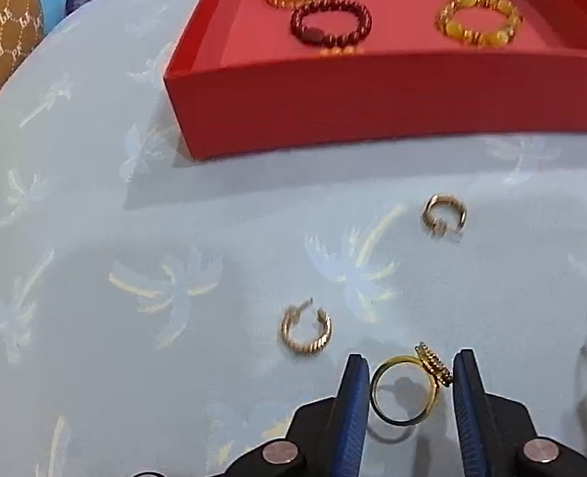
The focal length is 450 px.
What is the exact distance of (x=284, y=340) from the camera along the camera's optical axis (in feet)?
0.52

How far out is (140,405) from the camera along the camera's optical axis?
151 mm

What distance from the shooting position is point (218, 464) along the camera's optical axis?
0.14 metres

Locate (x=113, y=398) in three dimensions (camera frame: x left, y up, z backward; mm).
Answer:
(70, -57, -153)

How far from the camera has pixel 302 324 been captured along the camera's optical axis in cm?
16.1

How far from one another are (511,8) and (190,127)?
247 millimetres

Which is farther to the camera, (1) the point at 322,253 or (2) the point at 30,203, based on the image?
(2) the point at 30,203

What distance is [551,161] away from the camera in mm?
190

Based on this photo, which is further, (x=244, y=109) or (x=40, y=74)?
(x=40, y=74)

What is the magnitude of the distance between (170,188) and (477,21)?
0.771 feet

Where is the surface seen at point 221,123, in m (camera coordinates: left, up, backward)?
(0.034, 0.051, -0.198)

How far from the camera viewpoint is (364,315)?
0.16 metres

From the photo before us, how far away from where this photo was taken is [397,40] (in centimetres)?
26.5

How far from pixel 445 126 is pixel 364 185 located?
0.05 m

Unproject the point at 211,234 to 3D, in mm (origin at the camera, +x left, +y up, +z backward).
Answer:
(35, 2, -191)

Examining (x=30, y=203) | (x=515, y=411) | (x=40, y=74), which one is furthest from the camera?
(x=40, y=74)

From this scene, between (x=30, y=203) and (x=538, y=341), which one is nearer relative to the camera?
(x=538, y=341)

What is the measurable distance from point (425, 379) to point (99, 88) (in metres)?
0.27

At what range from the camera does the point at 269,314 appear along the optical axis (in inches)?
6.50

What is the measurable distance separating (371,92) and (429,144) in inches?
1.61

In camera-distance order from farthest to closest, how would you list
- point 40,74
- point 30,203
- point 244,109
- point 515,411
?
point 40,74 > point 30,203 > point 244,109 > point 515,411

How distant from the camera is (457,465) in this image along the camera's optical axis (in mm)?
122

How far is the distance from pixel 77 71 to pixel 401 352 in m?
0.31
